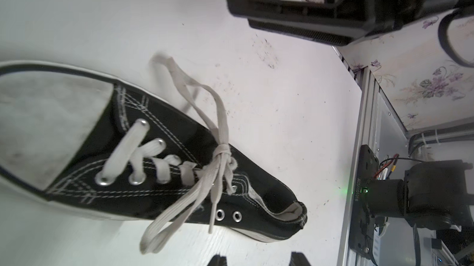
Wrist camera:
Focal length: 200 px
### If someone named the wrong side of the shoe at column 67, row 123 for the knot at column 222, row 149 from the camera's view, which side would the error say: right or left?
Left

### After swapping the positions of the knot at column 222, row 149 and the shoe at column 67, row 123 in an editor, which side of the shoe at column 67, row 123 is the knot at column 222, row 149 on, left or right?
Left

